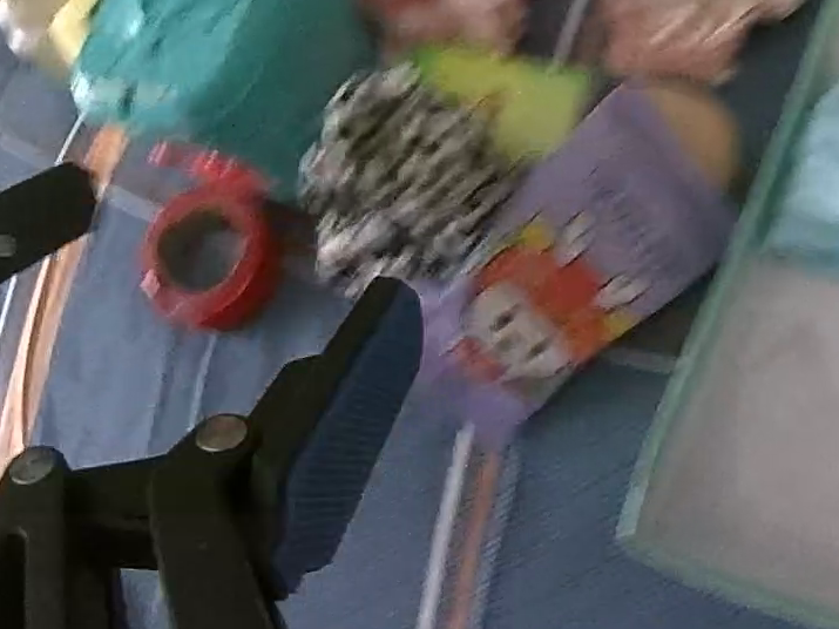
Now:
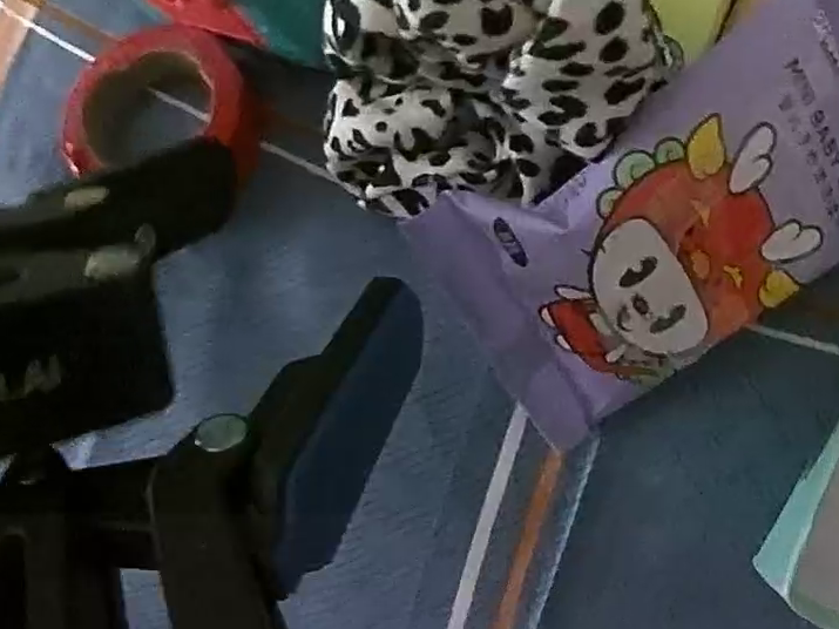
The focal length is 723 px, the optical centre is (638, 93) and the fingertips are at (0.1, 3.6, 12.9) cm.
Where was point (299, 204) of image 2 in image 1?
[311, 300]
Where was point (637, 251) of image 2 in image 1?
[498, 306]
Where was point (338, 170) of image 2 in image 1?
[331, 274]
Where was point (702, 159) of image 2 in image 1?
[534, 242]
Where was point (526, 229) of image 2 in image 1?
[430, 298]
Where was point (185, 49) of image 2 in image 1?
[219, 206]
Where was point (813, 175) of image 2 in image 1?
[628, 244]
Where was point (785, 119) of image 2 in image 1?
[599, 208]
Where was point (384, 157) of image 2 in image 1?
[359, 260]
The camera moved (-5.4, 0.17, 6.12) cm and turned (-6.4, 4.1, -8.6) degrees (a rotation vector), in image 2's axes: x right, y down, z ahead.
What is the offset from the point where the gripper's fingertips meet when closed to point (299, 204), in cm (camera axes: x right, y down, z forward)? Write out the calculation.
In image 1: (311, 300)
Lens distortion: too large to triangulate
Depth by eye ≈ 15.5 cm
Right of the camera ≈ -8.0 cm
Down from the camera ≈ 2.6 cm
Offset = (right, down, depth) − fingertips = (-8.0, 2.6, 15.5) − (0.1, 3.6, 12.9) = (-8.1, -1.0, 2.6) cm
Would closing now pinch that exact spot? no
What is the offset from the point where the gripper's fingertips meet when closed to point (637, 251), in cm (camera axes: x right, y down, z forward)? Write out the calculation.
In image 1: (498, 306)
Lens distortion: small
With the camera's turn undone = (498, 306) rotated by (6.4, -4.1, 8.6) degrees = (423, 197)
Parallax in x = 423 − 637 = -214 px
Pixels from centre = 423 − 638 = -215 px
Depth = (focal length × move right − pixels from centre × move ahead) ÷ parallax = (723 × (-5.4) − (-215) × 6.12) ÷ (-214) = (-3904.2 − (-1315.8)) ÷ (-214) = -2588.4 ÷ (-214) = 12.1 cm
Right of the camera = (x − centre x) × depth ÷ focal length = (637 − 638) × 12.1 ÷ 723 = 0.0 cm
Down from the camera = (y − centre y) × depth ÷ focal length = (251 − 93) × 12.1 ÷ 723 = 2.6 cm
Offset = (right, down, depth) − fingertips = (0.0, 2.6, 12.1) − (0.1, 3.6, 12.9) = (-0.1, -1.0, -0.8) cm
Would closing now pinch that exact spot? maybe
